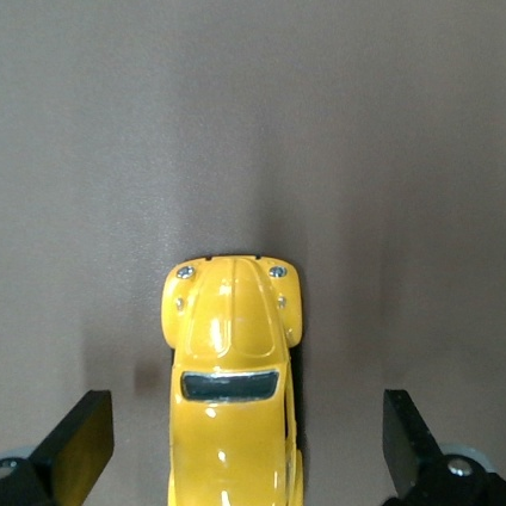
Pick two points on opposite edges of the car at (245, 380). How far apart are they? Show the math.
Physical size: about 3.8 cm
Endpoints: (171, 380), (292, 380)
Size in pixels = 292 - 171 = 121 px
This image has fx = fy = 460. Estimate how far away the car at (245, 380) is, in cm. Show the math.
Depth = focal length * physical size / size in pixels = 460 * 3.8 / 121 = 14.4 cm
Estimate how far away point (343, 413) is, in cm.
17.4
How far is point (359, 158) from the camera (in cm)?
17.5
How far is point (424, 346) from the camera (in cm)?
17.5
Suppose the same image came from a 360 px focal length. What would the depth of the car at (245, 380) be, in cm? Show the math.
Depth = focal length * physical size / size in pixels = 360 * 3.8 / 121 = 11.3 cm
